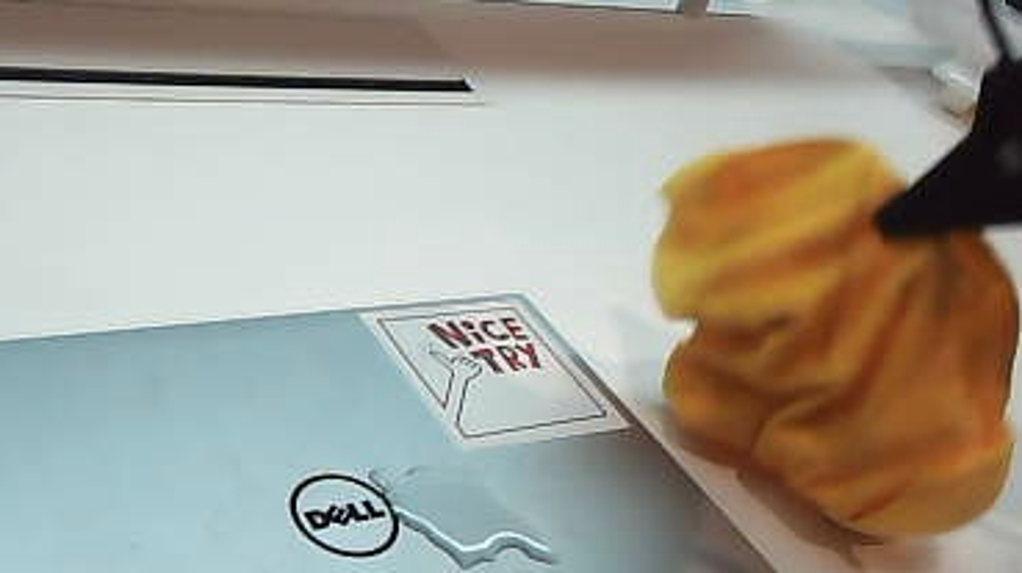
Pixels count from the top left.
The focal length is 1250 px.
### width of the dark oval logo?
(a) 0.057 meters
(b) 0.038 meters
(b)

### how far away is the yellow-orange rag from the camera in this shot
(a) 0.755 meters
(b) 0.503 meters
(b)

